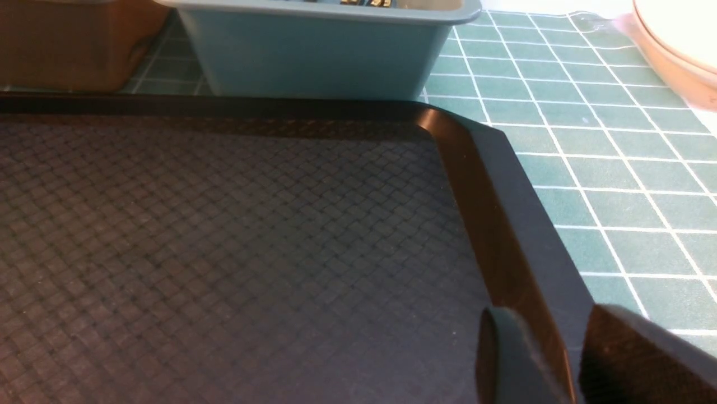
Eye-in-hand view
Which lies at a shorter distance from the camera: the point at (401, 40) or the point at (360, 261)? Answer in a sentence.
Depth-wise, of the point at (401, 40) and the point at (360, 261), the nearer is the point at (360, 261).
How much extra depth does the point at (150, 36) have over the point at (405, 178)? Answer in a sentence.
With the point at (405, 178) set to zero depth, the point at (150, 36) sits at 4.0 inches.
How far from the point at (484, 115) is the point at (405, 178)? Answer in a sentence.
The vector from the point at (405, 178) to the point at (484, 115) has a length of 4.5 inches.
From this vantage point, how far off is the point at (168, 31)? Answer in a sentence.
The distance from the camera to the point at (168, 31) is 18.5 inches.
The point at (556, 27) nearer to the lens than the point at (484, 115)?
nope
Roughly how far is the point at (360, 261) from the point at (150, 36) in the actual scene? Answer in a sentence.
distance from the point at (360, 261) to the point at (150, 36) is roughly 11.8 inches
